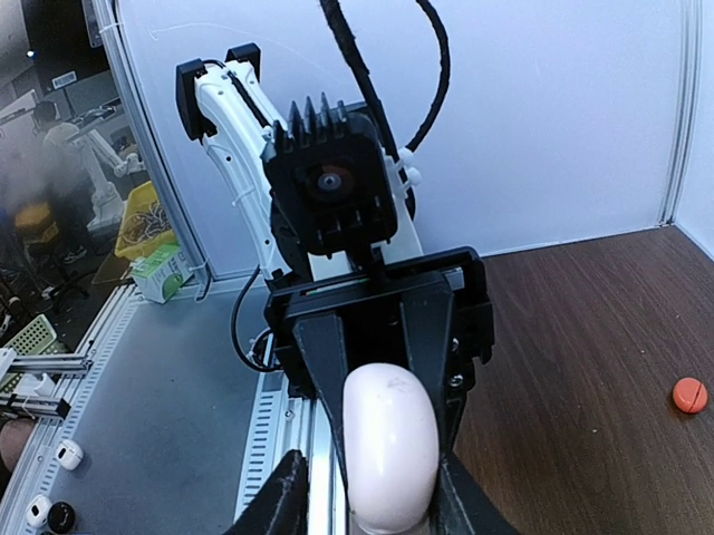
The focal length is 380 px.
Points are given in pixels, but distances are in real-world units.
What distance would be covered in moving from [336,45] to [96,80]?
0.483 meters

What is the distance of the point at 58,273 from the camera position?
8.668 ft

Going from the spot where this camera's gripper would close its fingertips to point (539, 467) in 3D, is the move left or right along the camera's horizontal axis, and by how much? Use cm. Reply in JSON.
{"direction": "right", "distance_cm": 18.9}

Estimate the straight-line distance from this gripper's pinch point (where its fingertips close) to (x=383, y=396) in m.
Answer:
0.023

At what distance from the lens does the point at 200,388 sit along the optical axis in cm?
51.2

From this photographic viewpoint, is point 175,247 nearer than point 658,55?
No

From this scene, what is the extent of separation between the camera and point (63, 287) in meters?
2.538

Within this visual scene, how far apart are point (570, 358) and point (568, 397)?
0.064m

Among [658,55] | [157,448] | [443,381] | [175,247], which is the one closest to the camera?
[443,381]

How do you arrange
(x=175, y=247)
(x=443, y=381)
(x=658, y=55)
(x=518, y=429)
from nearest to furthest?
(x=443, y=381), (x=518, y=429), (x=658, y=55), (x=175, y=247)

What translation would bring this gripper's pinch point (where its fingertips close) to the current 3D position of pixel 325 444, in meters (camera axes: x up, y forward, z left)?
(-0.157, 0.321, 0.046)

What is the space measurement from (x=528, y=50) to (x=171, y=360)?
77.8cm

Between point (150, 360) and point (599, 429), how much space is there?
683mm

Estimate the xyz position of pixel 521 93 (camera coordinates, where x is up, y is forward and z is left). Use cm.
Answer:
(28.4, 54.2, -26.2)

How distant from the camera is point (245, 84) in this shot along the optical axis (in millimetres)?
327

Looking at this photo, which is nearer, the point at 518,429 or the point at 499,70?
the point at 518,429

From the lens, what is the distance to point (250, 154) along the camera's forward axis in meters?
0.331

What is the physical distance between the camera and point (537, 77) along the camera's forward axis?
0.526m

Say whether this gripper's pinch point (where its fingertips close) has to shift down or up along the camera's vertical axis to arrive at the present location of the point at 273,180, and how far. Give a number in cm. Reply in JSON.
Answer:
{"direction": "up", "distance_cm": 8.0}

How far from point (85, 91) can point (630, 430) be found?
1036 mm

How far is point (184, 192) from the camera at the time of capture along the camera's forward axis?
0.631m

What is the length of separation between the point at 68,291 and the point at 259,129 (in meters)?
3.297

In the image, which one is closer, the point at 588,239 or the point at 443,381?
the point at 443,381

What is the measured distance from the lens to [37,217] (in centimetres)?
198.5

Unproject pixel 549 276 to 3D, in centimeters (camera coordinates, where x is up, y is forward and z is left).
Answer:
(-1.9, 57.5, -30.9)

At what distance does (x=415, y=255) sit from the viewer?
17.1cm

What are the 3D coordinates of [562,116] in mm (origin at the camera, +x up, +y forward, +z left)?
(260, 562, -349)
